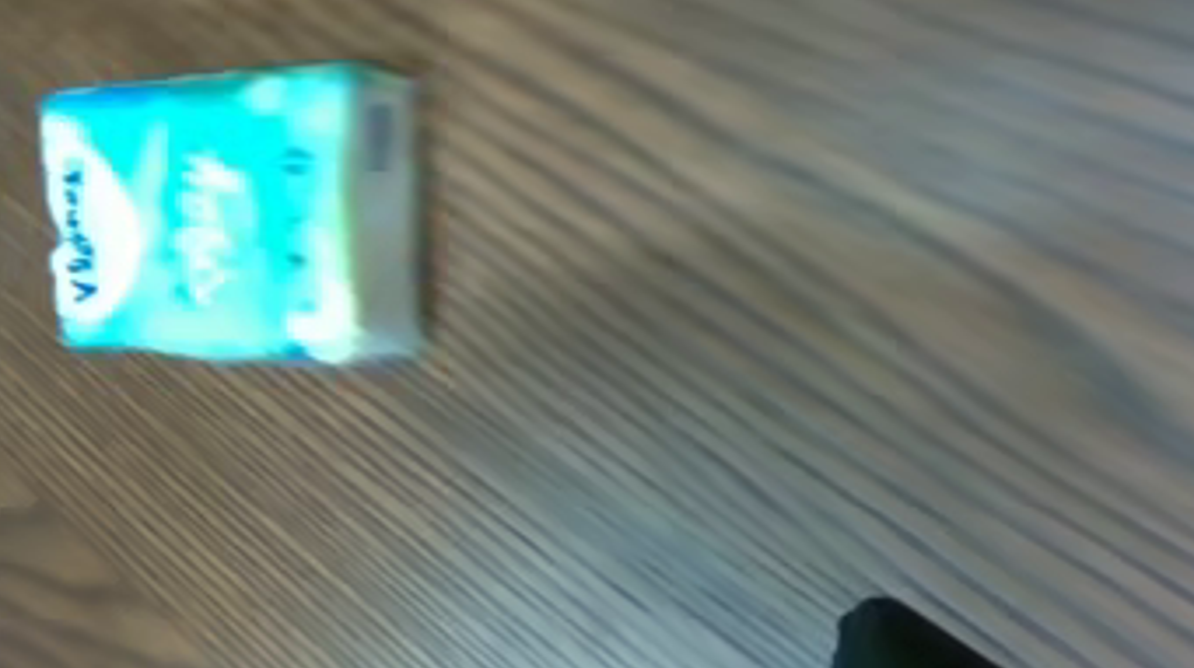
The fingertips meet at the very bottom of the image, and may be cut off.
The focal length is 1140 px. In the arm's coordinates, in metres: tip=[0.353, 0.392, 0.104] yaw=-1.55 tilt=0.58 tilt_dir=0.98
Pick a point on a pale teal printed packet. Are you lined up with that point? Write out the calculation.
Pale teal printed packet: pixel (225, 176)
Spot straight below the gripper: (746, 386)
Gap right in the image ≈ -0.086 m
Gap up in the image ≈ 0.034 m
Image right, in the arm's axes = (cos(yaw), sin(yaw)) = (cos(-1.55), sin(-1.55)) = (0.021, -1.000)
Image up, in the arm's axes = (-sin(yaw), cos(yaw)) = (1.000, 0.021)
Move = gap right × image right + gap up × image up = -0.086 × (0.021, -1.000) + 0.034 × (1.000, 0.021) = (0.032, 0.087) m
Target = tip + move = (0.353, 0.392) + (0.032, 0.087) = (0.385, 0.479) m
Length of the move = √(0.032² + 0.087²) = 0.093 m
Lined up (within 0.02 m)? 0.093 ≥ 0.02, so no
